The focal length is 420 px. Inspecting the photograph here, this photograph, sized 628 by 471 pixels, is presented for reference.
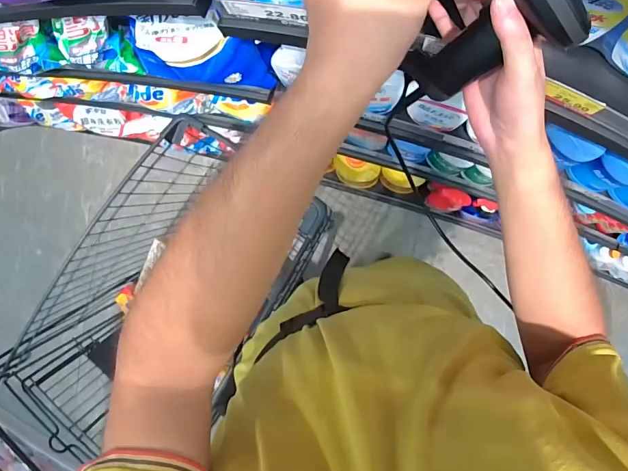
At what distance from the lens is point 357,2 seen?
0.648 ft

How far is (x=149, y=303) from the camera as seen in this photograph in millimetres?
246

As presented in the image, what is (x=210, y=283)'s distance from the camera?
243 mm

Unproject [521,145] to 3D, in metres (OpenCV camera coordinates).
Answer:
(0.153, -0.069, 0.278)

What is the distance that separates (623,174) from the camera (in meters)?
0.49

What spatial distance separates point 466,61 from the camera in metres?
0.29

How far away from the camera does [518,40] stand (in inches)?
8.92

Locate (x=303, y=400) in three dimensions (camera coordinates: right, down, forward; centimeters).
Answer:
(-0.8, 12.5, 30.3)

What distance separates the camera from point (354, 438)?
249 mm

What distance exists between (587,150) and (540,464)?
0.45 meters

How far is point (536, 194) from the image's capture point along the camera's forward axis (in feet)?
0.98

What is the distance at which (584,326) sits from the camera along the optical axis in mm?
320

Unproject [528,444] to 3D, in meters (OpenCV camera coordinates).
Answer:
(0.130, 0.121, 0.204)
